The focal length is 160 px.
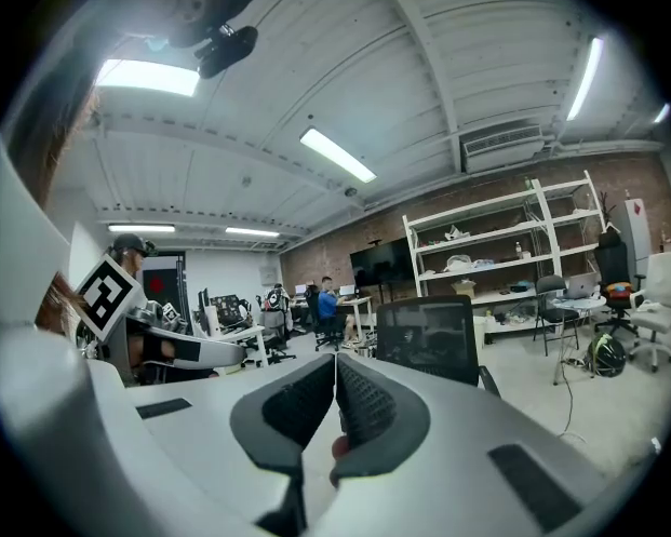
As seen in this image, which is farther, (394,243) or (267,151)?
(394,243)

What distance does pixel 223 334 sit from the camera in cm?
150.6

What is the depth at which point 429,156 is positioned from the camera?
2299 millimetres

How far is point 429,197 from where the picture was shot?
2.847 meters

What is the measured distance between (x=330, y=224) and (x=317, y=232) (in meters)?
0.499

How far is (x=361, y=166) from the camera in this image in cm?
200.2

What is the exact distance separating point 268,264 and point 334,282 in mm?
2937

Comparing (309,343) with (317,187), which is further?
(309,343)

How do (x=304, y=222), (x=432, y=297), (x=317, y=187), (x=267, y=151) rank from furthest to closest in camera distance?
1. (x=304, y=222)
2. (x=317, y=187)
3. (x=267, y=151)
4. (x=432, y=297)

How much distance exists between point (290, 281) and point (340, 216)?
2.938 m

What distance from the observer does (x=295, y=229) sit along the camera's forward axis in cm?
475.8

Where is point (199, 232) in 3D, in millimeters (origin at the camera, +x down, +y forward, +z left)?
(-962, 3525, 3545)

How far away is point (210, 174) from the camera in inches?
77.37

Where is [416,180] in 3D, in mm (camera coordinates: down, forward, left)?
(-1837, 2999, -1679)

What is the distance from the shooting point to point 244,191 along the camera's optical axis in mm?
2640

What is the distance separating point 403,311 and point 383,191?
3336mm

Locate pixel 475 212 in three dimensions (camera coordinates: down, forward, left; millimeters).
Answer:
(-920, 2077, -2235)

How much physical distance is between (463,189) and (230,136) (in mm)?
3729

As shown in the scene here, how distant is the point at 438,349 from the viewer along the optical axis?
65.4 cm

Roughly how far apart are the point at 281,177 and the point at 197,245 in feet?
11.458

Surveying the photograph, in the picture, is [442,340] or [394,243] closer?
[442,340]

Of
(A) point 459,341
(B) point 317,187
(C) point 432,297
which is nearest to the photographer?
(A) point 459,341

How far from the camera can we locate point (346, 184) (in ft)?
9.334
